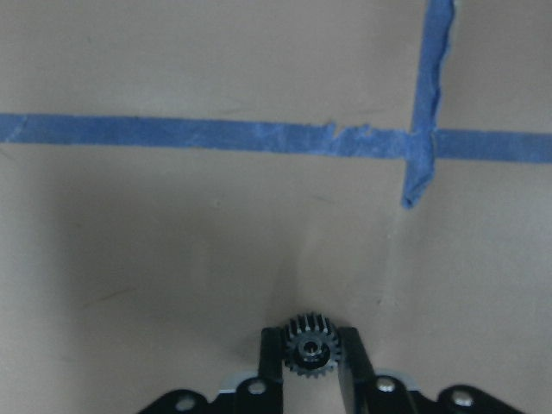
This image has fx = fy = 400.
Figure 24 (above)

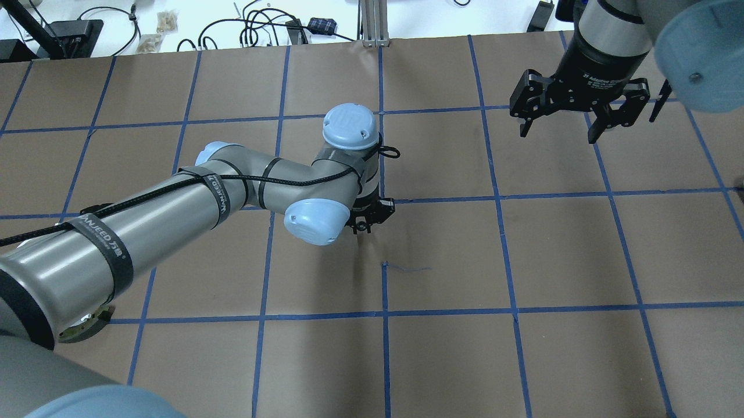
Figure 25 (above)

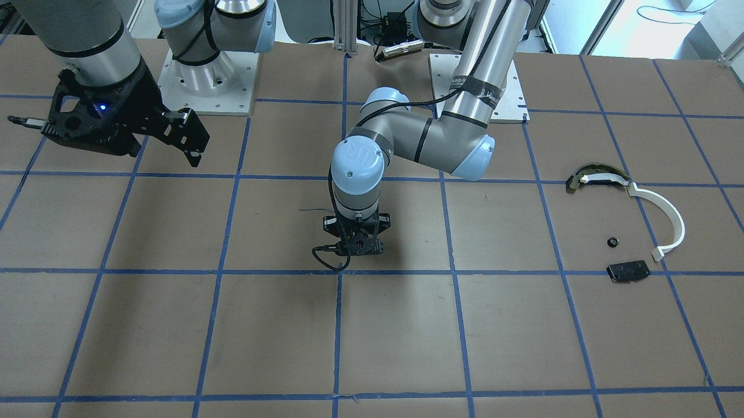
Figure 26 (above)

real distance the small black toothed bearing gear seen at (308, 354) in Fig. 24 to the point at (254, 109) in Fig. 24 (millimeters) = 84
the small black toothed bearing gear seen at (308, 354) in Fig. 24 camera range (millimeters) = 134
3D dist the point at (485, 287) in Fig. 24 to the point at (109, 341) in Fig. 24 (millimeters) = 147
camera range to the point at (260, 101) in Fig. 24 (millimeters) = 134
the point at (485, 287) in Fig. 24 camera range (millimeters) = 149
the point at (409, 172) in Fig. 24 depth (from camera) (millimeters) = 139
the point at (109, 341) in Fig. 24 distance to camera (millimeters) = 160
